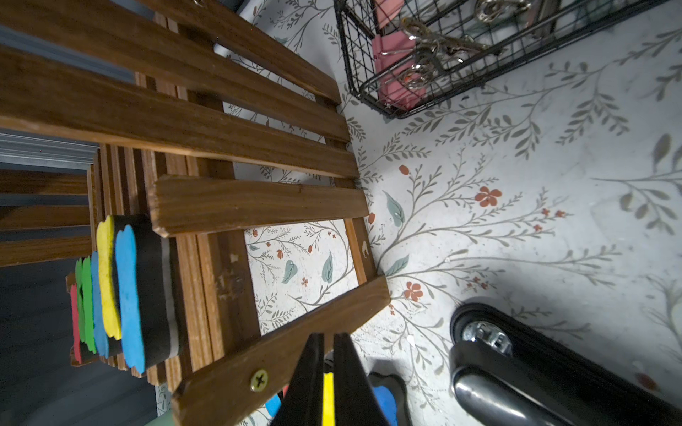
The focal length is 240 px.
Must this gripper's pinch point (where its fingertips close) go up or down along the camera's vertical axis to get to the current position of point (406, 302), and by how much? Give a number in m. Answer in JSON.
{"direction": "down", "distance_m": 0.025}

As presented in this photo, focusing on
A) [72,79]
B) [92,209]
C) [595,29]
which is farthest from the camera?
[92,209]

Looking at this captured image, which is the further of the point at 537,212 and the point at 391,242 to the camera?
the point at 391,242

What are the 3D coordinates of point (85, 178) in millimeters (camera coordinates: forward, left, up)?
(297, 303, 35)

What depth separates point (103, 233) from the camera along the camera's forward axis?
0.512 feet

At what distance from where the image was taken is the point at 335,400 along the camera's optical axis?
66 mm

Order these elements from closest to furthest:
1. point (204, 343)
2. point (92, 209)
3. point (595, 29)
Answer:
point (204, 343)
point (595, 29)
point (92, 209)

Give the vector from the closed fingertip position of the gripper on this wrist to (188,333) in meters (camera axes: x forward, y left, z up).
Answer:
(0.031, 0.075, -0.011)

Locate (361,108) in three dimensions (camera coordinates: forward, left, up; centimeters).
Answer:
(23.1, -3.0, 9.1)

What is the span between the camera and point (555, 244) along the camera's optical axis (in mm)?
149

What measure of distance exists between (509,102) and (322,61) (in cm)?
18.0

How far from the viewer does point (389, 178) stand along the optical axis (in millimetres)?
214

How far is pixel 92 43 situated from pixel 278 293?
0.270 meters

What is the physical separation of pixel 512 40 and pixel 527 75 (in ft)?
0.123

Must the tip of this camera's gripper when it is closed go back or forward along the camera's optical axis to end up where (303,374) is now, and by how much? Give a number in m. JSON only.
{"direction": "back", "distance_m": 0.024}

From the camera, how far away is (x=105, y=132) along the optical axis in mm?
88

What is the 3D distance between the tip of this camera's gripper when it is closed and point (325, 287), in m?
0.168

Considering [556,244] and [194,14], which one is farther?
[556,244]

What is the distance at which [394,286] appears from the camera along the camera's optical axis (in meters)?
0.213

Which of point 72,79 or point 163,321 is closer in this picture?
point 72,79

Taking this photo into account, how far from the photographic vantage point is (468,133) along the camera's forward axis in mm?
177

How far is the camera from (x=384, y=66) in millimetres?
183

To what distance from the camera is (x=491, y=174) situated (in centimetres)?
16.9

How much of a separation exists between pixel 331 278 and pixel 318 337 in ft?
0.553

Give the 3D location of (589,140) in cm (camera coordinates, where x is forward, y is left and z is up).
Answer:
(13.9, -15.2, 3.7)

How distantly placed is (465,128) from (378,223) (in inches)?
3.89

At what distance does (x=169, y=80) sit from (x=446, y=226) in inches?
7.70
